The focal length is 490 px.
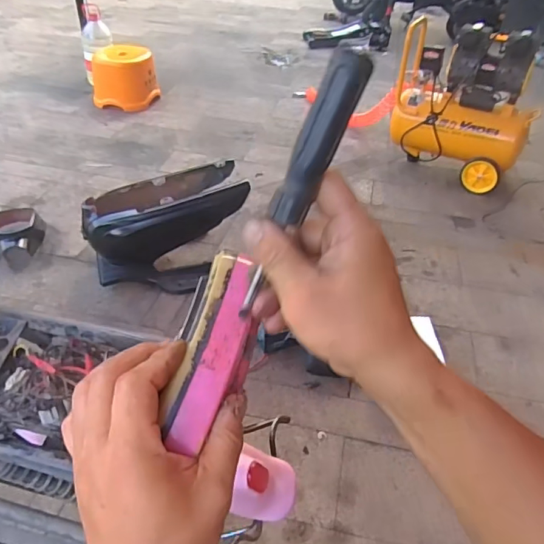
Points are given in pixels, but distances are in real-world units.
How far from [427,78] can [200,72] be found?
132.3cm

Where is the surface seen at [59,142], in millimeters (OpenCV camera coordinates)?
(-819, -499, 1874)

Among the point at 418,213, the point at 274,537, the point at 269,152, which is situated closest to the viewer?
the point at 274,537

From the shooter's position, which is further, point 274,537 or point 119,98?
point 119,98

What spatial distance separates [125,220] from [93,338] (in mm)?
784

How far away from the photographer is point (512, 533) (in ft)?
0.833

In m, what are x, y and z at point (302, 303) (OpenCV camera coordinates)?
(0.016, 0.017, 0.258)

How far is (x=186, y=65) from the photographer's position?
8.569ft

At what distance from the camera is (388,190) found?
1.661 metres

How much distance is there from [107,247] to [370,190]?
0.875m

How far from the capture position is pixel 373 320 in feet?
0.829

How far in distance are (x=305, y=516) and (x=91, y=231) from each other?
2.735 ft

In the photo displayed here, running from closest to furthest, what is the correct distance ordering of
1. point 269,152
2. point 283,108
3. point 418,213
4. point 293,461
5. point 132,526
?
point 132,526 → point 293,461 → point 418,213 → point 269,152 → point 283,108

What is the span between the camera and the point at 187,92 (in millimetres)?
2349

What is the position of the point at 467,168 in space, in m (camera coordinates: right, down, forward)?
(0.685, -0.363, 1.709)

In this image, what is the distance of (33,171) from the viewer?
1.732 m

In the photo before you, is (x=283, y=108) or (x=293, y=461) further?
(x=283, y=108)

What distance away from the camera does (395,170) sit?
5.906 ft

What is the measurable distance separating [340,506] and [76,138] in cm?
165.0

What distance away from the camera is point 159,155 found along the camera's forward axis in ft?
6.146

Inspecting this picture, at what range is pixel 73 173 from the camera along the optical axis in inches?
68.09

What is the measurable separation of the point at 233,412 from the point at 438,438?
114mm

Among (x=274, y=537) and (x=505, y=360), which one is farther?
(x=505, y=360)
